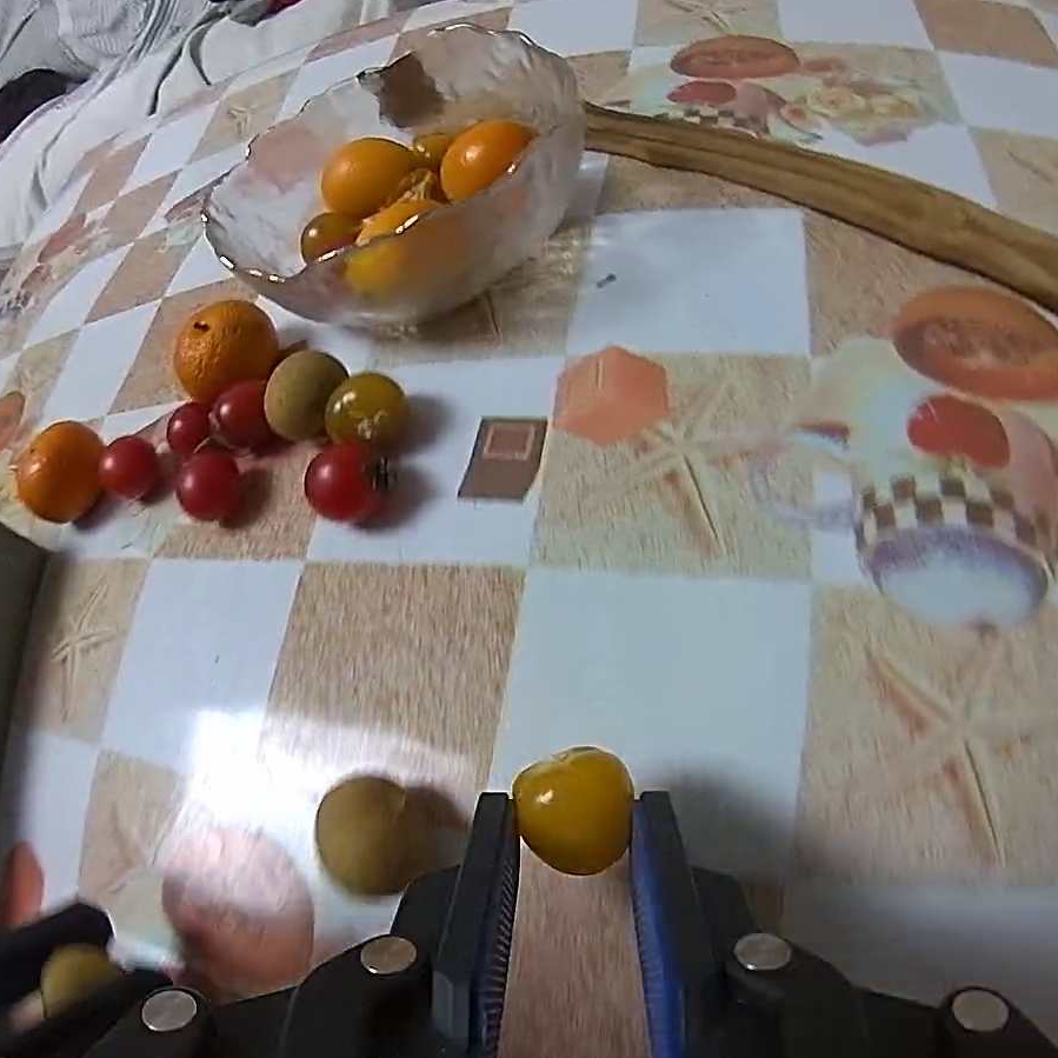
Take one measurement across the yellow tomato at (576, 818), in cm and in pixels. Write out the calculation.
Actual size ≈ 2.2 cm
Edges: (565, 750), (586, 875)
Size in the image = √((586 − 565)² + (875 − 750)²) = 127 px
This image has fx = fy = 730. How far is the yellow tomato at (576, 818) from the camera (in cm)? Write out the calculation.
Distance from the camera = focal length × actual size / size in the image = 730 × 2.2 / 127 = 12.6 cm
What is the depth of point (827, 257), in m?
0.18
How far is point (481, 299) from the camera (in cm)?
20.5
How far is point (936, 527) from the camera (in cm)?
14.9
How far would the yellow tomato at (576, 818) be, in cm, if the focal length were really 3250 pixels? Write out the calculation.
Distance from the camera = focal length × actual size / size in the image = 3250 × 2.2 / 127 = 56.3 cm
